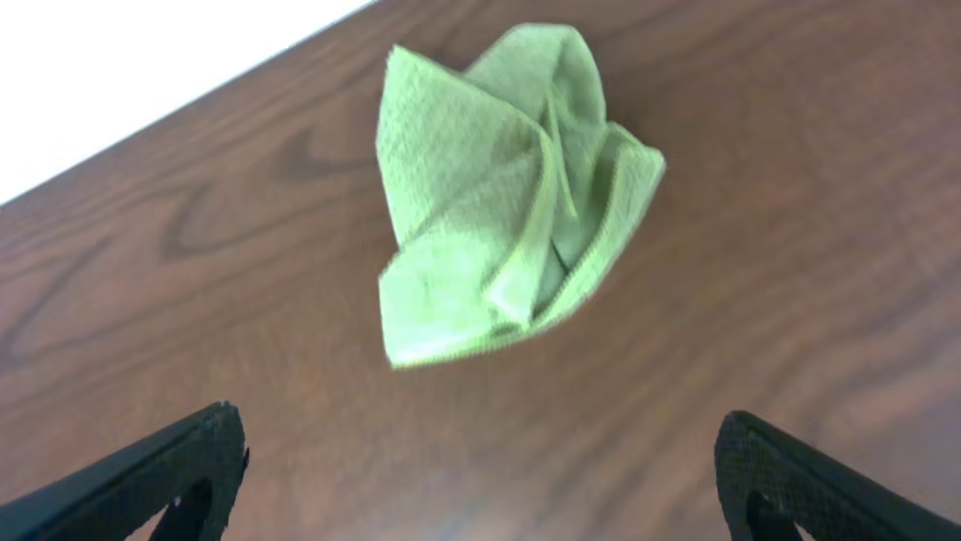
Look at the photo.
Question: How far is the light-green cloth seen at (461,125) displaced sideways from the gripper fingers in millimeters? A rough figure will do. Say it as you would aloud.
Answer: left: nine millimetres

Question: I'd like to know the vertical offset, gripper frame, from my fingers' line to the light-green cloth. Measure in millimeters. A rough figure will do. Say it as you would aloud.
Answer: up: thirty-three millimetres

